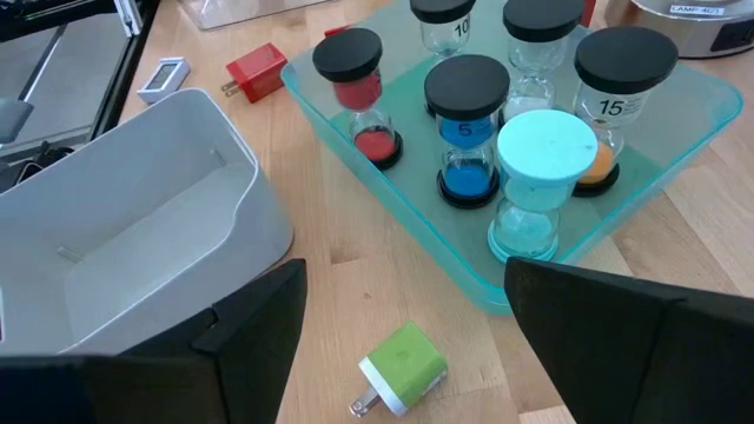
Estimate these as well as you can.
Which side is the black-capped hourglass timer at pixel x=346, y=54 on compared to the black-capped vial at pixel x=467, y=81 in the image, right or left?

left

Taking the black-capped hourglass timer at pixel x=346, y=54 as the fixed target, in which direction, right or left, must the mint tray at pixel x=695, y=104 travel within the frame?

left

